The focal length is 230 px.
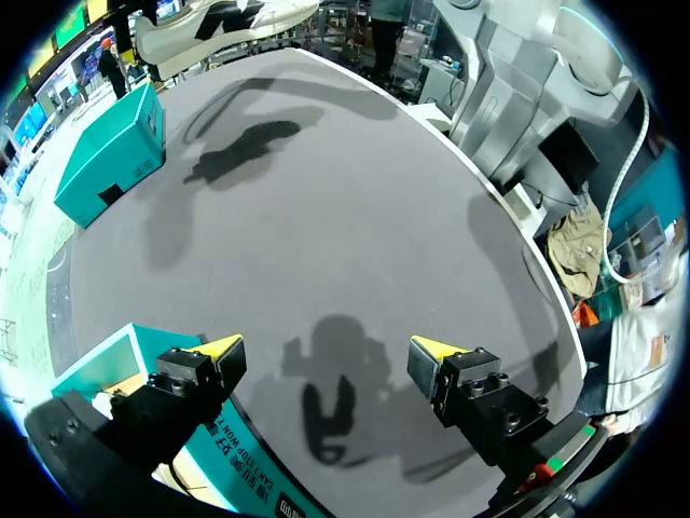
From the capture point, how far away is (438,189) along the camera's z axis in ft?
1.30

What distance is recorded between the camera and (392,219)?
1.180 feet

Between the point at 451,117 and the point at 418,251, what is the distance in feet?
3.26

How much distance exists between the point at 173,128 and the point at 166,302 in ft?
1.61

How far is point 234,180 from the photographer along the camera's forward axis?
1.204 ft

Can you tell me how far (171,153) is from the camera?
0.39 meters

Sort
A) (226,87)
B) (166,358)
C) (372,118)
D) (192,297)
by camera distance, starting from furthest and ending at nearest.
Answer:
(226,87) → (372,118) → (192,297) → (166,358)

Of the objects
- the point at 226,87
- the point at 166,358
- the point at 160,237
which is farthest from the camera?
the point at 226,87

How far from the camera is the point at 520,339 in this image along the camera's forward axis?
295mm

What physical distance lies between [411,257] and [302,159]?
0.864ft

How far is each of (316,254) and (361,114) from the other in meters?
0.38

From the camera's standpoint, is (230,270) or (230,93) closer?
(230,270)

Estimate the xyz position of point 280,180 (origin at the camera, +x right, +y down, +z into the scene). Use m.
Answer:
(-0.098, -0.135, 0.372)

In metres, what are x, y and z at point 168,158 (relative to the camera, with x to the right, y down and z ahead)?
(-0.394, -0.234, 0.387)

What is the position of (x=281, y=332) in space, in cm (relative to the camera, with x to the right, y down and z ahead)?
(-7.2, 9.7, 28.0)

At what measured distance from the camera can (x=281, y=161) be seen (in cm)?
39.1

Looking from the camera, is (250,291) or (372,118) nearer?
(250,291)

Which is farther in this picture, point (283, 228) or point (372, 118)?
point (372, 118)

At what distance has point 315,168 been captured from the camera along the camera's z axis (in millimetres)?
388

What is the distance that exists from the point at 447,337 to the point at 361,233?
20.4 cm

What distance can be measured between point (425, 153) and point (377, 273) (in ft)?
1.01

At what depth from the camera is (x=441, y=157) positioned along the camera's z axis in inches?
17.35

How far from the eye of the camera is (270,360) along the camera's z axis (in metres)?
0.26
